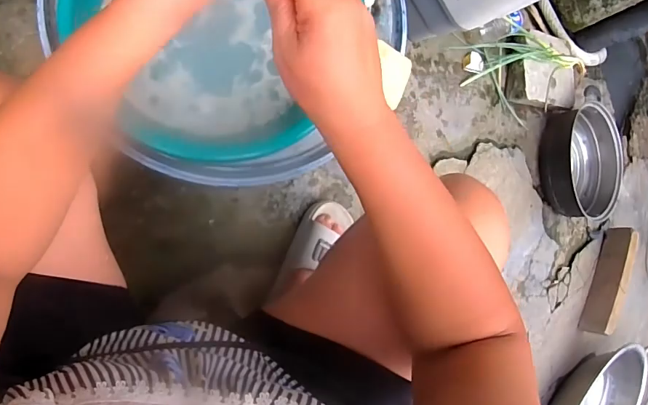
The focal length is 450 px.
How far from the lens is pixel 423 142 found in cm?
95.1

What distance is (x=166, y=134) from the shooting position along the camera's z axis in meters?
0.505

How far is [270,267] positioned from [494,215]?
471mm

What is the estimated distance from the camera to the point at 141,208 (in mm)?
726

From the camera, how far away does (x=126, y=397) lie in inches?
9.06

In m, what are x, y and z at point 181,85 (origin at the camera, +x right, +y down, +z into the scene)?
(-0.167, -0.139, 0.499)

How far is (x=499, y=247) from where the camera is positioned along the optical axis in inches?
17.02

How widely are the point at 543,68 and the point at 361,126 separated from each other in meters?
0.944

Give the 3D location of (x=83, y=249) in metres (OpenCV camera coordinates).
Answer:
(-0.207, 0.047, 0.352)

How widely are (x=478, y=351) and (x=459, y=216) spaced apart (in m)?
0.112

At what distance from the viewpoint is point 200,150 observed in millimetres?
530

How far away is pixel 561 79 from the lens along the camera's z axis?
41.15 inches

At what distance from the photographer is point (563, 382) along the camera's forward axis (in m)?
1.228

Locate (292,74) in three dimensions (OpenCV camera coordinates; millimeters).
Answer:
(-20, -87, 300)

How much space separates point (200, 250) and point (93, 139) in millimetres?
519

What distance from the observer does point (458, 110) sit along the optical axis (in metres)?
0.992
